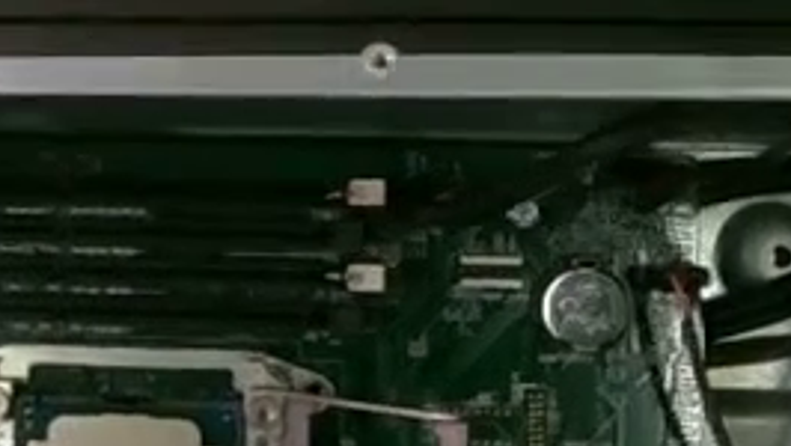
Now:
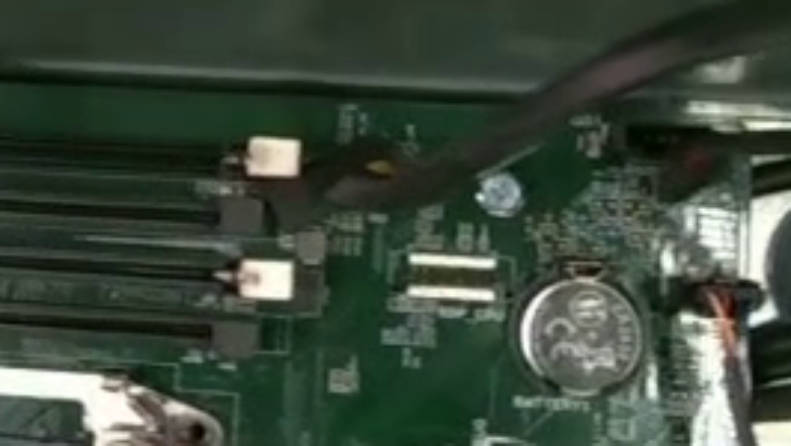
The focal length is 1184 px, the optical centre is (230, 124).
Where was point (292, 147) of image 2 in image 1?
[380, 184]
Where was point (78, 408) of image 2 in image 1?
[229, 375]
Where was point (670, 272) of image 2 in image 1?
[644, 262]
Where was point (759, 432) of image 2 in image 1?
[712, 376]
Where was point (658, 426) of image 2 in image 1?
[641, 371]
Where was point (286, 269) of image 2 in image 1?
[379, 270]
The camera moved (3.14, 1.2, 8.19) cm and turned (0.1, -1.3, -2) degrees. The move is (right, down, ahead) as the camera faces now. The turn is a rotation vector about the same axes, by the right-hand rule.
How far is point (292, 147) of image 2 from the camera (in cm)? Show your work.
Match in image 1: (380, 184)
Lens distortion: small
Corrected for the turn = (380, 184) rotated by (-0.1, 1.3, 2) degrees = (405, 192)
Disparity in x = 405 - 292 = 113 px
Pixels from centre = 405 - 230 = 175 px
Depth = (focal length · move right - pixels from centre · move ahead) / disparity = (1184 · 3.14 - 175 · 8.19) / 113 = (3717.76 - 1433.25) / 113 = 2284.51 / 113 = 20.2 cm
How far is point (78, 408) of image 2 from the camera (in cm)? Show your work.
Match in image 1: (229, 375)
Lens distortion: small
Corrected for the turn = (229, 375) rotated by (-0.1, 1.3, 2) degrees = (247, 377)
Disparity in x = 247 - 78 = 169 px
Pixels from centre = 247 - 230 = 17 px
Depth = (focal length · move right - pixels from centre · move ahead) / disparity = (1184 · 3.14 - 17 · 8.19) / 169 = (3717.76 - 139.23) / 169 = 3578.53 / 169 = 21.2 cm
